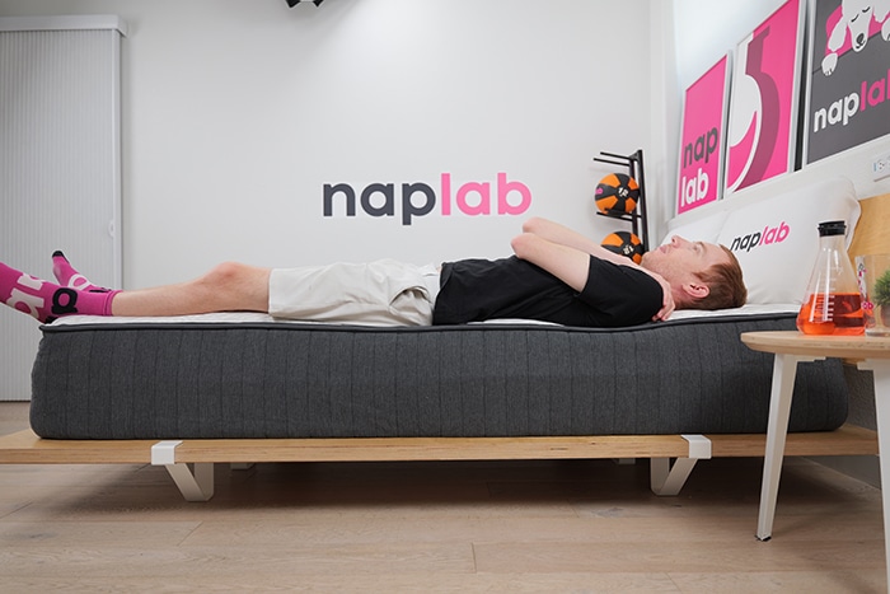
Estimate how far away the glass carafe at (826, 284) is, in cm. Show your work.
Edge pixels: (830, 220), (830, 336)
True span: about 22.8 cm
Span in pixels = 336 - 220 = 116 px
Focal length: about 590 px
Depth = focal length * true span / span in pixels = 590 * 22.8 / 116 = 116.0 cm
